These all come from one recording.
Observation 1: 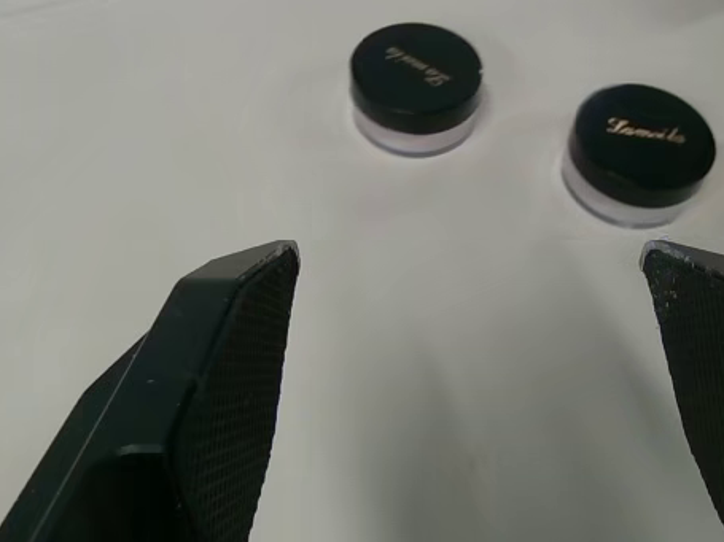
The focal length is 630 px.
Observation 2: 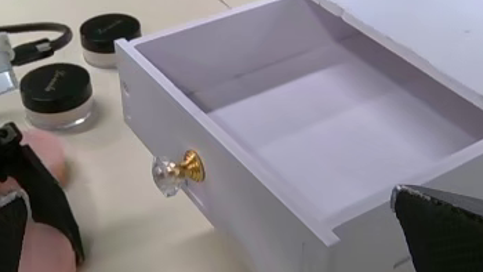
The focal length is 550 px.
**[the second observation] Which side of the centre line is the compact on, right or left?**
left

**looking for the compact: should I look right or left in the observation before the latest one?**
right

